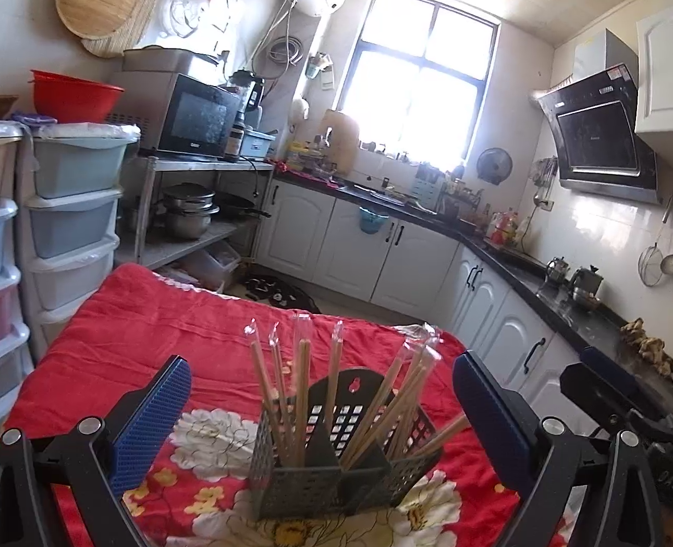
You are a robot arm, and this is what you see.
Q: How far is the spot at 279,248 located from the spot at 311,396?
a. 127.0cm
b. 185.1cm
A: b. 185.1cm
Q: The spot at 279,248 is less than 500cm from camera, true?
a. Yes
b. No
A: a. Yes
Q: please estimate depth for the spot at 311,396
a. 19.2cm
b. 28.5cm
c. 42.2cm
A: b. 28.5cm
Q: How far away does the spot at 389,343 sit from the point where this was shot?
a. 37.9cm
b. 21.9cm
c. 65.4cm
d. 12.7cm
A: c. 65.4cm
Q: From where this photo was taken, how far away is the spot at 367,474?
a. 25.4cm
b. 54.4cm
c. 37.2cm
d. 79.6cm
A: a. 25.4cm
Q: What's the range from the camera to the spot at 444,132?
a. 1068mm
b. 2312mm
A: b. 2312mm
